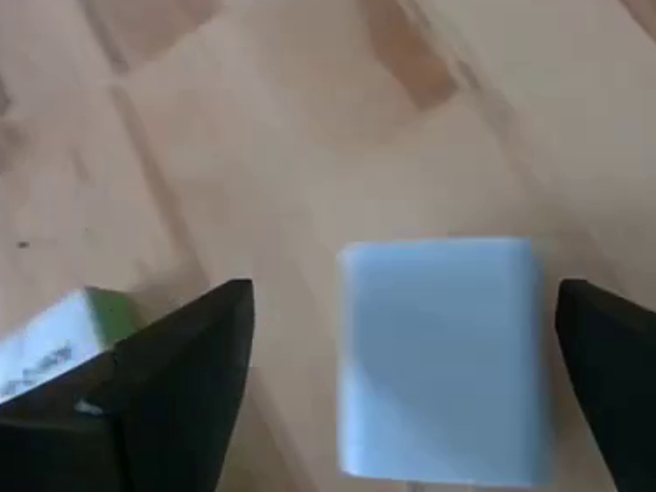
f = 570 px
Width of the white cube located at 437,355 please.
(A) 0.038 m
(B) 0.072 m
A
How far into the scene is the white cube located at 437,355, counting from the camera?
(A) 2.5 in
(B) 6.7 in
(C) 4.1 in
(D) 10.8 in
C
